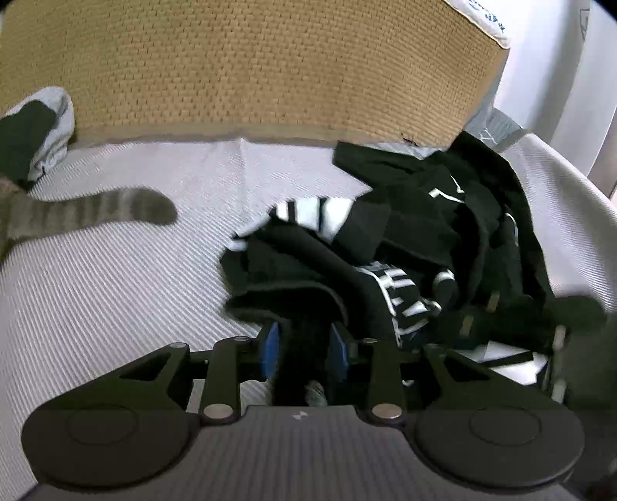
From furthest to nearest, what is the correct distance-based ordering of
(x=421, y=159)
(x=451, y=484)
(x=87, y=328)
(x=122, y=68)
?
1. (x=421, y=159)
2. (x=122, y=68)
3. (x=87, y=328)
4. (x=451, y=484)

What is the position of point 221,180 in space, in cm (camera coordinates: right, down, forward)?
(-11.4, -10.7, 36.0)

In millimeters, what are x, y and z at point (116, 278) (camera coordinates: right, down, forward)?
(-179, 17, 228)

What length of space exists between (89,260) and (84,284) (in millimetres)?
30

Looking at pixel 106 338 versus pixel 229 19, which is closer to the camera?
pixel 106 338

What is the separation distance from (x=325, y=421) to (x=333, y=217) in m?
0.210

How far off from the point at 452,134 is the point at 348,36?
1.070 feet

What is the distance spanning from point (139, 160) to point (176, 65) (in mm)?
173

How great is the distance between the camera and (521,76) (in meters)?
0.616

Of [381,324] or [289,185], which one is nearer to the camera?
[381,324]

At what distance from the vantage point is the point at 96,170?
32.5cm

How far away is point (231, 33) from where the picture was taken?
1.138 ft

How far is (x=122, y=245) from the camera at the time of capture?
0.255 meters

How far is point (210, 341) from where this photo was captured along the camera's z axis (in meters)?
0.215

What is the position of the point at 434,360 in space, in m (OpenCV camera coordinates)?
(0.040, 0.031, 0.081)

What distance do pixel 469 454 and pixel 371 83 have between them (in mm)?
560

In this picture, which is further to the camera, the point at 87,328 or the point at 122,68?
the point at 122,68

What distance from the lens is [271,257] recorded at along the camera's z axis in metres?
0.240

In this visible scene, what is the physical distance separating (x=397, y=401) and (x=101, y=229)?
326 millimetres

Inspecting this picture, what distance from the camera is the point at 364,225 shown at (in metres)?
0.260

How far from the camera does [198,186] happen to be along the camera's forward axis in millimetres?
342

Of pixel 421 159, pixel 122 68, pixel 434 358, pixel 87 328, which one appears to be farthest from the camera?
pixel 421 159

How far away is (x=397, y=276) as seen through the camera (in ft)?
0.784
